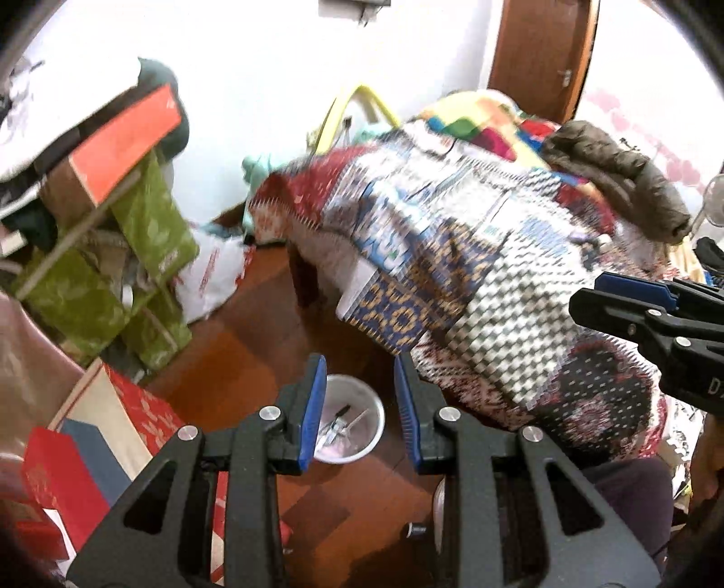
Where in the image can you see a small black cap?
(416, 529)

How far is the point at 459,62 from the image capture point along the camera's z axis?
1.647 metres

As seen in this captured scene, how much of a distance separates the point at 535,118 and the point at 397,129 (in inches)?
27.40

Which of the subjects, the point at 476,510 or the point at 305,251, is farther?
the point at 305,251

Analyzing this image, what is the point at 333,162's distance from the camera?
478 mm

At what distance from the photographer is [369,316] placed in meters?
0.458

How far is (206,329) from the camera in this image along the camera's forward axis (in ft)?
2.661

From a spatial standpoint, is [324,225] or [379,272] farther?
[324,225]

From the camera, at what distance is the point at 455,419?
7.5 centimetres

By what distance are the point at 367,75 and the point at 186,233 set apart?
4.161 feet

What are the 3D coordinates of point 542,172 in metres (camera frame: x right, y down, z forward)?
(0.508, -0.336, 0.612)

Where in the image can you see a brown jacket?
[620,177]

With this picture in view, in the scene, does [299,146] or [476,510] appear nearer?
[476,510]

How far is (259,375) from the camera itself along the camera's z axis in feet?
2.415

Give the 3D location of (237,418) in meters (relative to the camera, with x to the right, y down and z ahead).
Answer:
(-0.345, 0.348, 0.653)

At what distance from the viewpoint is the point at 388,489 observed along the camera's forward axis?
567 mm

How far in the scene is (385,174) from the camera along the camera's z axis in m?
0.460

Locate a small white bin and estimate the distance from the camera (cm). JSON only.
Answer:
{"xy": [378, 414], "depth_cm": 51.5}

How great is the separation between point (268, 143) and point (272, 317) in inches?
29.18

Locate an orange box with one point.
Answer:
(127,140)

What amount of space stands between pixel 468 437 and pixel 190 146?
109.6 centimetres
